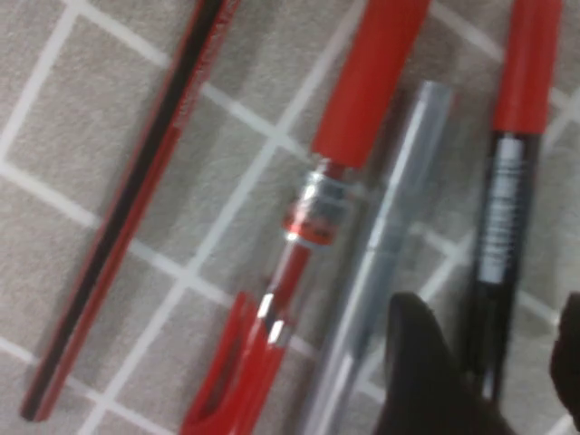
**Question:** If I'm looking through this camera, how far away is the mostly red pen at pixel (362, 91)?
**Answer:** about 0.117 m

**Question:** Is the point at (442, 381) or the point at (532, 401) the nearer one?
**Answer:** the point at (442, 381)

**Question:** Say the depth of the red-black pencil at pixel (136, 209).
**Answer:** about 0.125 m

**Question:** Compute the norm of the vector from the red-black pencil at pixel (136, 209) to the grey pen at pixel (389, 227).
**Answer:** about 0.058 m

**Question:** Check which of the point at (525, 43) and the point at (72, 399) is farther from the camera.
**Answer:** the point at (72, 399)

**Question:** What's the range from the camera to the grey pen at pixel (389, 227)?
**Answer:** about 0.124 m

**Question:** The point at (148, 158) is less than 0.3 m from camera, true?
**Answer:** yes

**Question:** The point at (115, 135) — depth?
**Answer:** about 0.125 m

